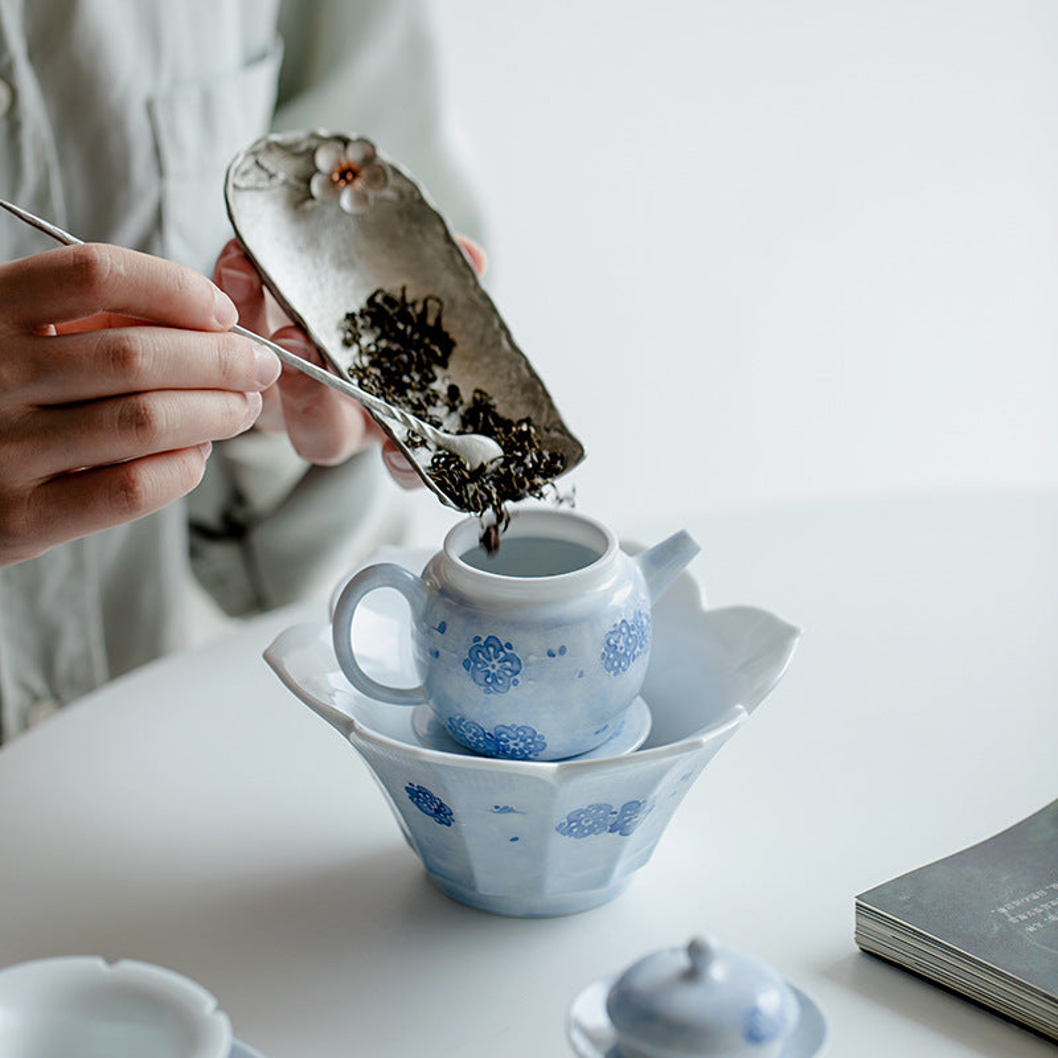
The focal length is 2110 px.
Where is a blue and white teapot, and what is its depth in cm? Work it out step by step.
Location: (524, 631)
Edge pixels: (341, 665), (698, 549)
Apparent size = √((698 - 341)² + (665 - 549)²) = 375 px
True size ≈ 12.1 cm
Distance from the camera = focal length · true size / apparent size = 2110 · 12.1 / 375 = 68.1 cm
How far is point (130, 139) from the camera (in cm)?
97.6
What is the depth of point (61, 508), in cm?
70.2
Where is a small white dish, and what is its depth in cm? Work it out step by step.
Location: (610, 747)
Edge pixels: (414, 732), (650, 732)
Apparent size = 650 - 414 = 236 px
True size ≈ 8.0 cm
Distance from the camera = focal length · true size / apparent size = 2110 · 8.0 / 236 = 71.5 cm
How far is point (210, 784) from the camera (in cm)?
76.9
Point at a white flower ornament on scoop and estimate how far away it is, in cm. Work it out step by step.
Location: (347, 173)
Edge pixels: (312, 159), (382, 189)
Apparent size = √((382 - 312)² + (189 - 159)²) = 76 px
True size ≈ 3.1 cm
Distance from the camera = focal length · true size / apparent size = 2110 · 3.1 / 76 = 86.1 cm
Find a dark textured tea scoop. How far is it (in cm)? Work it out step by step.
Location: (397, 311)
Edge pixels: (262, 139), (540, 491)
Apparent size = √((540 - 262)² + (491 - 139)²) = 449 px
True size ≈ 17.8 cm
Distance from the camera = focal length · true size / apparent size = 2110 · 17.8 / 449 = 83.6 cm
